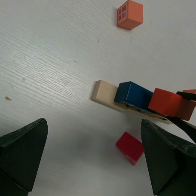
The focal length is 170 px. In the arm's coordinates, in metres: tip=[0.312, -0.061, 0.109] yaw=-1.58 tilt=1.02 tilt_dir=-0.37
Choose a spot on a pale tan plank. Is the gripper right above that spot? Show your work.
Pale tan plank: pixel (105, 90)
Spot straight below the gripper: (60, 118)
Gap right in the picture ≈ 0.062 m
Gap up in the picture ≈ 0.042 m
Picture right, in the arm's axes = (cos(yaw), sin(yaw)) = (cos(-1.58), sin(-1.58)) = (-0.009, -1.000)
Picture up, in the arm's axes = (-sin(yaw), cos(yaw)) = (1.000, -0.009)
Move = gap right × picture right + gap up × picture up = 0.062 × (-0.009, -1.000) + 0.042 × (1.000, -0.009) = (0.041, -0.062) m
Target = tip + move = (0.312, -0.061) + (0.041, -0.062) = (0.353, -0.123) m
Distance to move = √(0.041² + (-0.062)²) = 0.074 m
Lined up (within 0.02 m)? 0.074 ≥ 0.02, so no
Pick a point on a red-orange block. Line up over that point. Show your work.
Red-orange block: pixel (171, 104)
Spot straight below the gripper: (60, 118)
Gap right in the picture ≈ 0.114 m
Gap up in the picture ≈ 0.019 m
Picture right, in the arm's axes = (cos(yaw), sin(yaw)) = (cos(-1.58), sin(-1.58)) = (-0.009, -1.000)
Picture up, in the arm's axes = (-sin(yaw), cos(yaw)) = (1.000, -0.009)
Move = gap right × picture right + gap up × picture up = 0.114 × (-0.009, -1.000) + 0.019 × (1.000, -0.009) = (0.018, -0.114) m
Target = tip + move = (0.312, -0.061) + (0.018, -0.114) = (0.330, -0.175) m
Distance to move = √(0.018² + (-0.114)²) = 0.115 m
Already lined up (within 0.02 m)? 0.115 ≥ 0.02, so no
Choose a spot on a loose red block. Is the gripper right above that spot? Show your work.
Loose red block: pixel (129, 147)
Spot straight below the gripper: (60, 118)
Gap right in the picture ≈ 0.108 m
Gap up in the picture ≈ -0.048 m
Picture right, in the arm's axes = (cos(yaw), sin(yaw)) = (cos(-1.58), sin(-1.58)) = (-0.009, -1.000)
Picture up, in the arm's axes = (-sin(yaw), cos(yaw)) = (1.000, -0.009)
Move = gap right × picture right + gap up × picture up = 0.108 × (-0.009, -1.000) + (-0.048) × (1.000, -0.009) = (-0.049, -0.108) m
Target = tip + move = (0.312, -0.061) + (-0.049, -0.108) = (0.263, -0.169) m
Distance to move = √((-0.049)² + (-0.108)²) = 0.119 m
Lined up (within 0.02 m)? 0.119 ≥ 0.02, so no
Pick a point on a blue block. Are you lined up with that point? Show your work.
Blue block: pixel (133, 96)
Spot straight below the gripper: (60, 118)
Gap right in the picture ≈ 0.090 m
Gap up in the picture ≈ 0.032 m
Picture right, in the arm's axes = (cos(yaw), sin(yaw)) = (cos(-1.58), sin(-1.58)) = (-0.009, -1.000)
Picture up, in the arm's axes = (-sin(yaw), cos(yaw)) = (1.000, -0.009)
Move = gap right × picture right + gap up × picture up = 0.090 × (-0.009, -1.000) + 0.032 × (1.000, -0.009) = (0.031, -0.090) m
Target = tip + move = (0.312, -0.061) + (0.031, -0.090) = (0.343, -0.151) m
Distance to move = √(0.031² + (-0.090)²) = 0.095 m
Lined up (within 0.02 m)? 0.095 ≥ 0.02, so no
